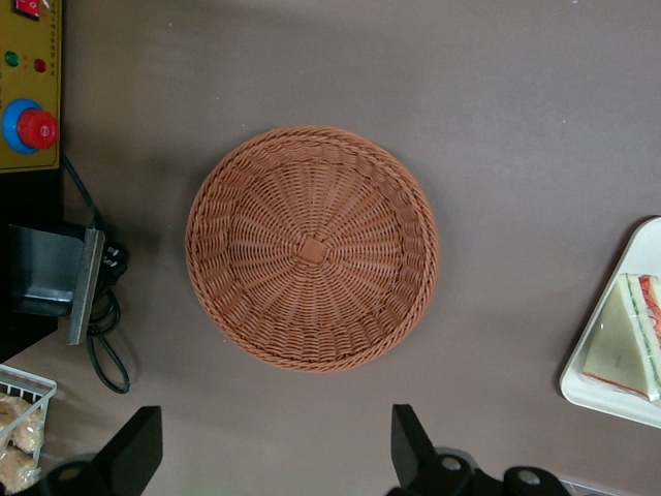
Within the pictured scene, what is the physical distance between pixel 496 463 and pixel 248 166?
53.6 cm

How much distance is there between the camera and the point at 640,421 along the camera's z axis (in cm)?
53.9

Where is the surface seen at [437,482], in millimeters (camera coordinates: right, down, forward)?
(24, 53, 93)

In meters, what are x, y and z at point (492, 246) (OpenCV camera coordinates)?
(0.196, -0.008, 0.494)

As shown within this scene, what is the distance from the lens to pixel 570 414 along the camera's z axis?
0.55 metres

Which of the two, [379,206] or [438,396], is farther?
[438,396]

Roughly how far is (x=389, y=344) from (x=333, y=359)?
0.245 feet

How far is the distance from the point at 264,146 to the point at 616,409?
1.872 ft

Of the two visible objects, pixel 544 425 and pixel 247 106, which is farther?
pixel 544 425

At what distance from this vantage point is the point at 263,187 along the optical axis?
0.49 m

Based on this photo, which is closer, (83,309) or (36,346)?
(83,309)

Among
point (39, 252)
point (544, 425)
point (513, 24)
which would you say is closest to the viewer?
point (513, 24)

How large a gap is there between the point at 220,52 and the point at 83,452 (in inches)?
24.98

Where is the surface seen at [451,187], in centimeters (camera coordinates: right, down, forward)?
(14.2, -7.9, 47.9)

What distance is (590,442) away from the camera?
1.824 ft

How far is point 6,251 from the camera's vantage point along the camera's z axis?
451mm

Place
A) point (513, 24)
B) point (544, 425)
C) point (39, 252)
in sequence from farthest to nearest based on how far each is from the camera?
1. point (544, 425)
2. point (39, 252)
3. point (513, 24)

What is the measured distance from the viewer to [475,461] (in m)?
0.58

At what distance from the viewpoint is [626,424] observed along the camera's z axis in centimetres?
54.5

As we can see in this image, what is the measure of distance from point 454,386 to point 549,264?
0.676 feet

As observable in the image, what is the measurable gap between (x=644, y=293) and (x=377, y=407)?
368 mm

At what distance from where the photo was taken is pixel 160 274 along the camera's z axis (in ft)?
1.77

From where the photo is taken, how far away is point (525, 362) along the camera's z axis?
1.745 ft
